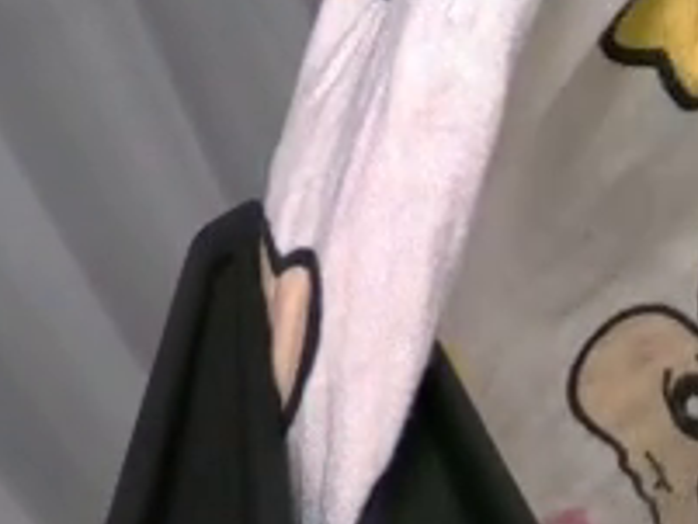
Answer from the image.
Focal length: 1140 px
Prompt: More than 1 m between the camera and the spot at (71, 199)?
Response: Yes.

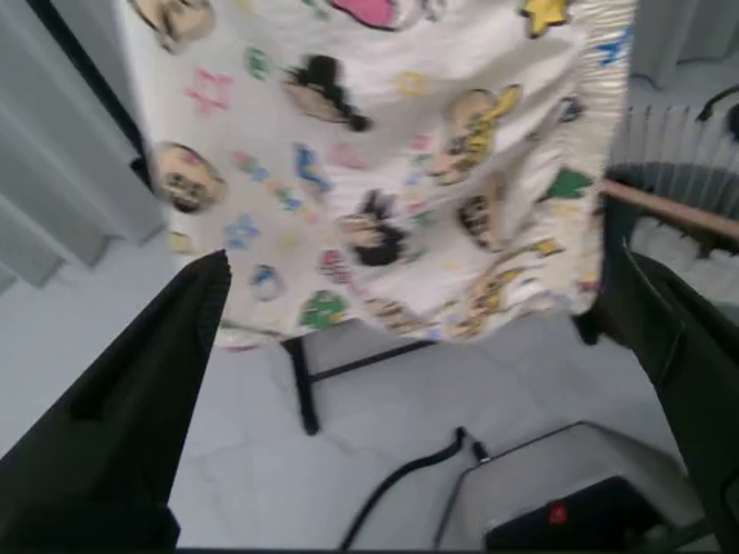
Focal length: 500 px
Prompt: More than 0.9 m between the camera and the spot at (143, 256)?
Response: Yes.

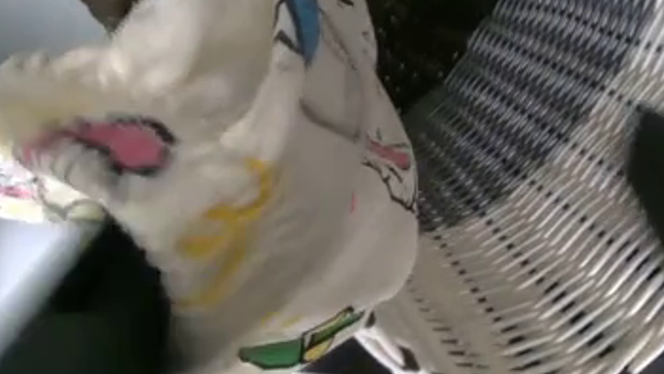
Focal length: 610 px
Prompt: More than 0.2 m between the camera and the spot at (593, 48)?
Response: Yes.

